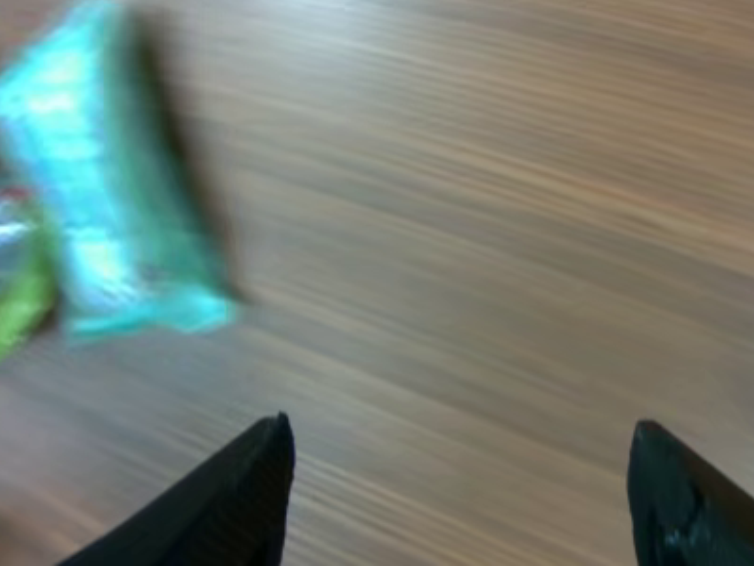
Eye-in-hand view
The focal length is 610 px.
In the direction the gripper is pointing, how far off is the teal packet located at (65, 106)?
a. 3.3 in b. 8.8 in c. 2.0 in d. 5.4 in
d
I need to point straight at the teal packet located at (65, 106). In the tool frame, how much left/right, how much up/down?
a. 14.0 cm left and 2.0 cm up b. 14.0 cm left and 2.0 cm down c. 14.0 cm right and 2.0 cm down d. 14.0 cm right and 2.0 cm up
a
